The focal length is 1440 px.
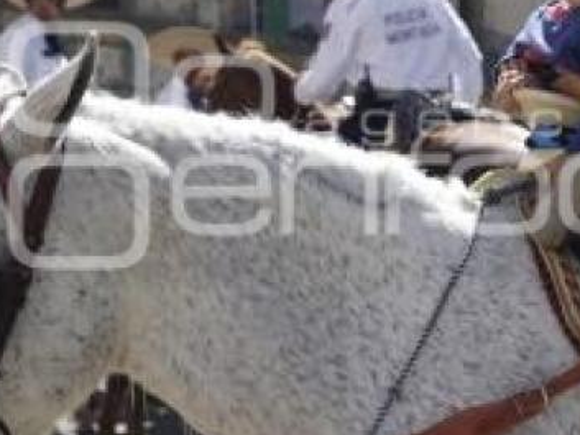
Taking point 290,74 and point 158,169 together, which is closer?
point 158,169

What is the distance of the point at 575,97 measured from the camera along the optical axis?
290 centimetres

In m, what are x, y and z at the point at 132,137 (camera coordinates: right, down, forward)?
(-0.30, -0.15, 2.72)

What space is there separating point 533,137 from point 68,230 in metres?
0.97

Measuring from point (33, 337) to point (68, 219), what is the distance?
217 millimetres

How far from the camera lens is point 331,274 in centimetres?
273

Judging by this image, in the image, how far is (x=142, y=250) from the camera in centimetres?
263

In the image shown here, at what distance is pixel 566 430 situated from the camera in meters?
2.65

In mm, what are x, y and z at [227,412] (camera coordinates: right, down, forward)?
(-114, 359, 2675)

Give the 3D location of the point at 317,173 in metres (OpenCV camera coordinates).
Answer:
(0.05, -0.09, 2.79)

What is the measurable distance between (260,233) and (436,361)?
41 cm

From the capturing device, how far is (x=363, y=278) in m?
2.74

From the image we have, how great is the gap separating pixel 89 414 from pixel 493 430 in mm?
7252

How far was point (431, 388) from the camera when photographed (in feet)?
8.76

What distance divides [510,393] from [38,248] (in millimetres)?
894

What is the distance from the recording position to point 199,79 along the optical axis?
8.54 metres

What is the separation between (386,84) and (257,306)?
481cm

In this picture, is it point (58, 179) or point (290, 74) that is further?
point (290, 74)

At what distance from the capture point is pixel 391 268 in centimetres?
275

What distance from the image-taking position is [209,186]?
107 inches

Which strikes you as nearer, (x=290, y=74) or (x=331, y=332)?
(x=331, y=332)
